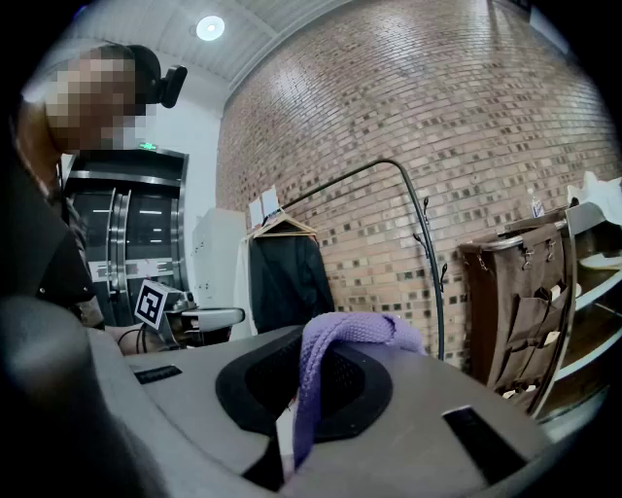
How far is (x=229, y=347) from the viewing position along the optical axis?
0.070 m

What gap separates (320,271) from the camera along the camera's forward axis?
0.977m

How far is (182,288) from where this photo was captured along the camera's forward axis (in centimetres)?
158.6

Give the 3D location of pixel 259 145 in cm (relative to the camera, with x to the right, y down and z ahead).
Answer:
(-62.0, -125.5, 151.0)

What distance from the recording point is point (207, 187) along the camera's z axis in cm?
215.3

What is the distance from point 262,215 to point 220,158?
6.468 ft

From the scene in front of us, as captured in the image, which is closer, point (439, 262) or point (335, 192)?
point (439, 262)

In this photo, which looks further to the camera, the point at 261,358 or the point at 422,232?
the point at 422,232

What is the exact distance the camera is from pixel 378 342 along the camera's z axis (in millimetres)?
83

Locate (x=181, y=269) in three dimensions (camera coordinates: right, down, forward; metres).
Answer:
(-1.801, 0.289, 1.637)

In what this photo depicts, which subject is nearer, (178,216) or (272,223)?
(272,223)

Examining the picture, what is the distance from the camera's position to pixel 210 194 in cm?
218.1

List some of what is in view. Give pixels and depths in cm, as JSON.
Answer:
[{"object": "purple strap", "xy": [342, 330], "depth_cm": 8.4}]

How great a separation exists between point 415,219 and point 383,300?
520mm

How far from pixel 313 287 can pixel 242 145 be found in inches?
86.02

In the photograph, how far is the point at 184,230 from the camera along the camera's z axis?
176.6cm

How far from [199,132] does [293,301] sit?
3.675 metres

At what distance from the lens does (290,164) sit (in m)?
1.234
